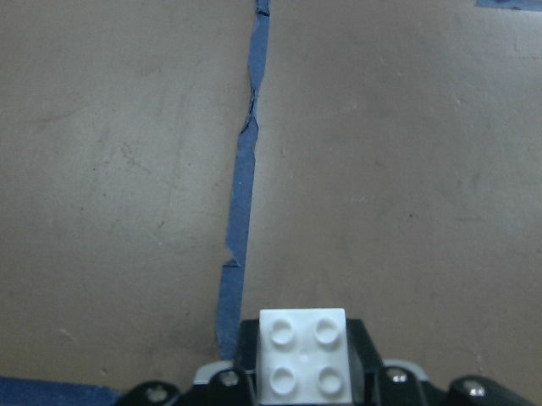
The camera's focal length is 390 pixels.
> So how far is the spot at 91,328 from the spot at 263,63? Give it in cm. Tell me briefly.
The 3D distance between the spot at 91,328 and the spot at 263,63 comes to 16 cm.
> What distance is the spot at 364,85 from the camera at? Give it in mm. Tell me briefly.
The range from the camera to the spot at 364,85 is 220 mm.
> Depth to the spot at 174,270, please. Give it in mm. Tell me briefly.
The z-distance from the camera to the spot at 174,270 is 174 mm.
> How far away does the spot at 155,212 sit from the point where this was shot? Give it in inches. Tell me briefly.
The camera sees the spot at 155,212 at a depth of 7 in.
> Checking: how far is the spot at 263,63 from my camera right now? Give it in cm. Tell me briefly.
The spot at 263,63 appears at a camera distance of 22 cm.
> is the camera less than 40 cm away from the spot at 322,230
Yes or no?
yes
